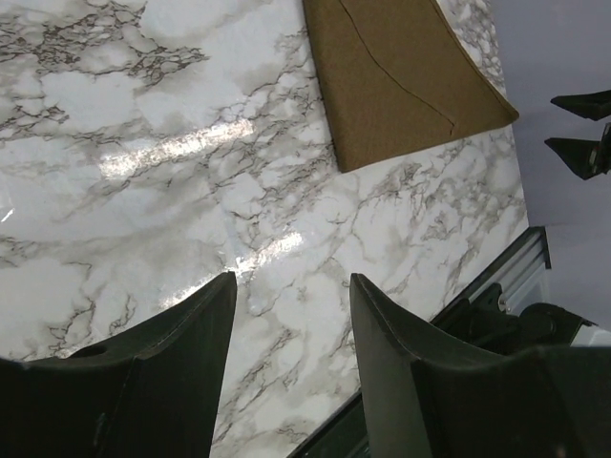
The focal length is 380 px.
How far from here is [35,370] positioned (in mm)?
42

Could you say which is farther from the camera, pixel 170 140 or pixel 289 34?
pixel 289 34

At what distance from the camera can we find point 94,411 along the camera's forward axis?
5.4 centimetres

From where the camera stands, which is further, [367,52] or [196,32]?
[367,52]

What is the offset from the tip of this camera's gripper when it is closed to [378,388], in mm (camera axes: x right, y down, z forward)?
(23, 19, -60)

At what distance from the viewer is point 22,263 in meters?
0.238

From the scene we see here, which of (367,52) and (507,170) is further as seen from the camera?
(507,170)

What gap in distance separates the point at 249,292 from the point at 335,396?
0.541 ft

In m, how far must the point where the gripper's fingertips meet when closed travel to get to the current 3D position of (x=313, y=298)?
0.245

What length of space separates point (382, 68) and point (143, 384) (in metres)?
0.456

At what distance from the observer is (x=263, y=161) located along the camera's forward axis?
351 mm

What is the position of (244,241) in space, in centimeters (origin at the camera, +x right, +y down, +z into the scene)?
(-5.7, 0.8, 33.9)

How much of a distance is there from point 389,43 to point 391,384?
1.549 feet

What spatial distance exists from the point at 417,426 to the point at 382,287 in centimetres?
40.3

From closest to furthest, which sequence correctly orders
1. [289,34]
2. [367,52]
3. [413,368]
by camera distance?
[413,368] → [289,34] → [367,52]

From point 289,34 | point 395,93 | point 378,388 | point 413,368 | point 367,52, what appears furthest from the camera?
point 395,93

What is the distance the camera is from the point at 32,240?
242mm

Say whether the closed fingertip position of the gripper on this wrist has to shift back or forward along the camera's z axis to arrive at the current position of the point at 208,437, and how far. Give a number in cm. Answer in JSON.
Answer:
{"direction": "back", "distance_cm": 4.1}

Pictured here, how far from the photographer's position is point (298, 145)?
1.232ft

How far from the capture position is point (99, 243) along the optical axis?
266mm

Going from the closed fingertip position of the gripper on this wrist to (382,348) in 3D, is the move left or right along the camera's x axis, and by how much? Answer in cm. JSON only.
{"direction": "right", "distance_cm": 2.3}

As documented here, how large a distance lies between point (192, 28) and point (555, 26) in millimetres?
596

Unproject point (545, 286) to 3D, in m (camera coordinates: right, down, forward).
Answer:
(0.488, 0.109, 0.760)

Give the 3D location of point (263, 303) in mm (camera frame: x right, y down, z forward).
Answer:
(-42, 66, 351)

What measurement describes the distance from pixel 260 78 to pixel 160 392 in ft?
1.068

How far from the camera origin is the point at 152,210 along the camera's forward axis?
28.9 cm

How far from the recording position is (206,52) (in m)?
0.315
